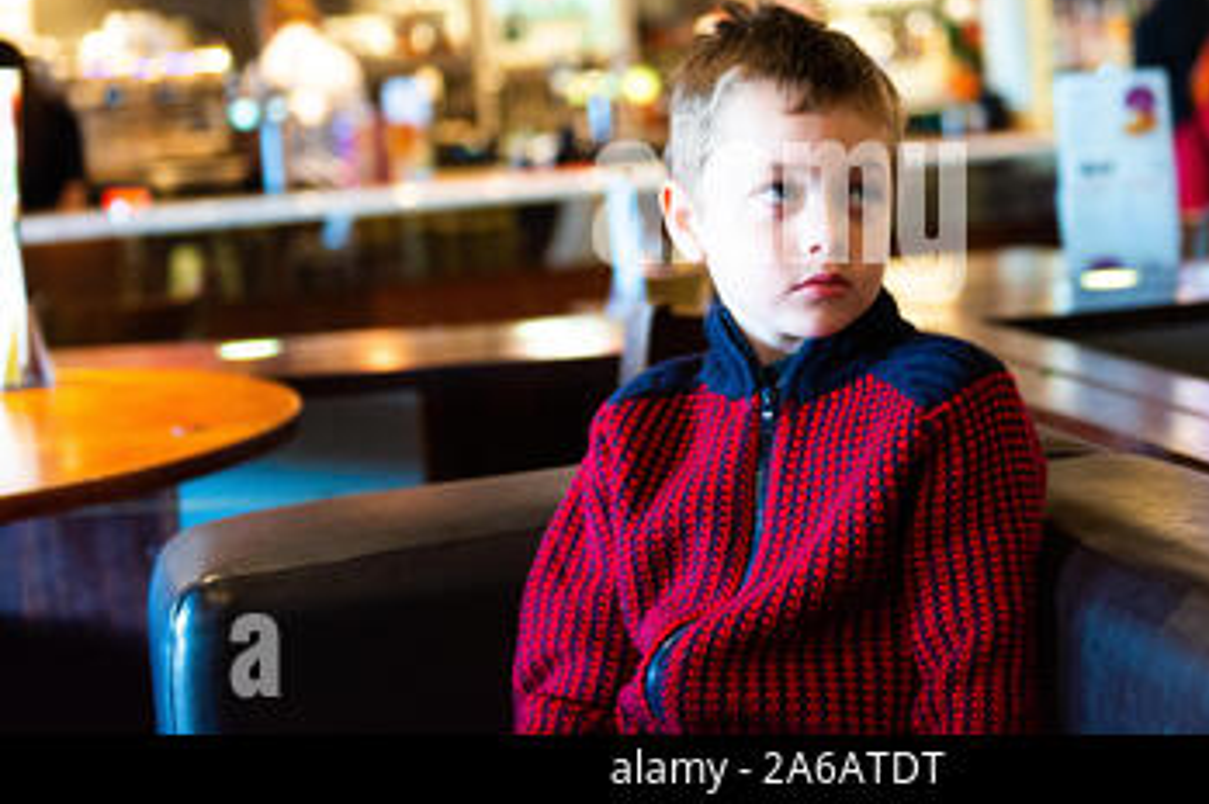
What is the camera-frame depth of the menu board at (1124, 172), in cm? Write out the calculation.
Edge pixels: (1112, 67), (1120, 269)
Real size parallel to the image plane: about 33.9 cm
Apparent size = sqrt((1120 - 1112)^2 + (269 - 67)^2) = 202 px
Focal length: about 1940 px
Distance = focal length * real size / apparent size = 1940 * 33.9 / 202 = 325.6 cm
